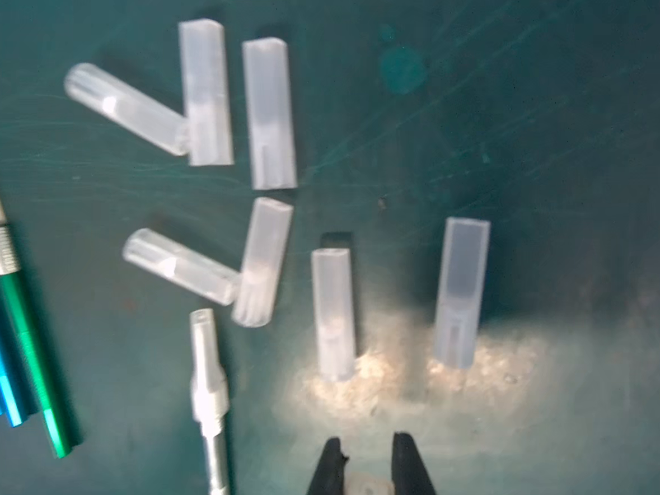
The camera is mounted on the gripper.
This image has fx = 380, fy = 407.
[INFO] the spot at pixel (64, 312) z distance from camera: 183 millimetres.
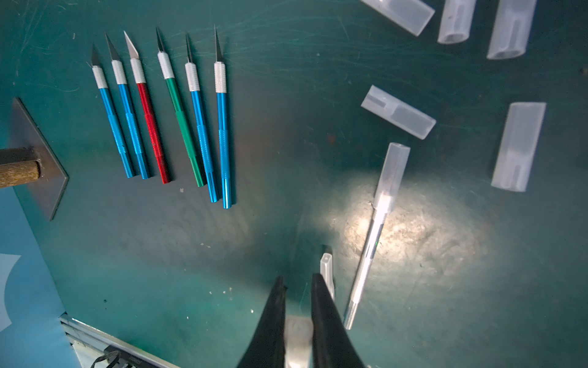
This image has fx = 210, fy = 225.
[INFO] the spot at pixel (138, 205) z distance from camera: 251 millimetres.
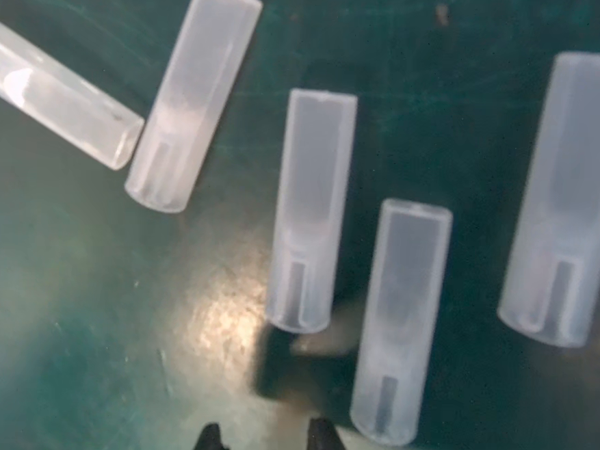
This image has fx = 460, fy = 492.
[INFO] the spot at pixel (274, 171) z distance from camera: 91 millimetres.
